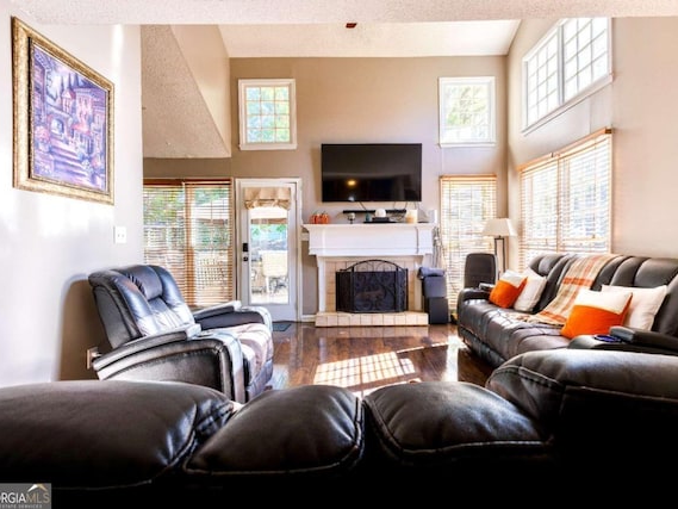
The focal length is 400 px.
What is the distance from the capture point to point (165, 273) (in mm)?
3082

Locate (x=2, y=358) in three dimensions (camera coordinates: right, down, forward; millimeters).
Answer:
(-1598, 494, 1961)

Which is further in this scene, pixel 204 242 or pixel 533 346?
pixel 204 242

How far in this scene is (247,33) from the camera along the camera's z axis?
5373 mm

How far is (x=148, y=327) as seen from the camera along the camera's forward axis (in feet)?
7.88

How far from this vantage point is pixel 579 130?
392cm

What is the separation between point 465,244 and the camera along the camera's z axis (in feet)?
18.8

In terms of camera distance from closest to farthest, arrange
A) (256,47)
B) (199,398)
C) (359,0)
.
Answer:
1. (199,398)
2. (359,0)
3. (256,47)

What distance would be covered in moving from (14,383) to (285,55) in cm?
517

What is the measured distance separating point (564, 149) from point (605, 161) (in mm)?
684

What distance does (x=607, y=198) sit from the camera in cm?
349

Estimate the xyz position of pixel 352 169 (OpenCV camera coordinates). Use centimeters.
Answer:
(19, -121, 566)

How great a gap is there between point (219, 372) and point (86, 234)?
1.28m

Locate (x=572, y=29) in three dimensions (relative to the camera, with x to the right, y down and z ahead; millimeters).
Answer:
(2459, -2368, 4058)

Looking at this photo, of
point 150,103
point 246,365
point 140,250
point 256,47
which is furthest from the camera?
point 256,47

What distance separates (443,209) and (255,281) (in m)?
2.94

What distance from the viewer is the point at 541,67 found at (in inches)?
187

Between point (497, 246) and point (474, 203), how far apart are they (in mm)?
721

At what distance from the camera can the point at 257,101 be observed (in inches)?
231

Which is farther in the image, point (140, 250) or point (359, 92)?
point (359, 92)

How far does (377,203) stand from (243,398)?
389 centimetres

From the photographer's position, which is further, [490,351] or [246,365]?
[490,351]

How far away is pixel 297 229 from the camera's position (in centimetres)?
578
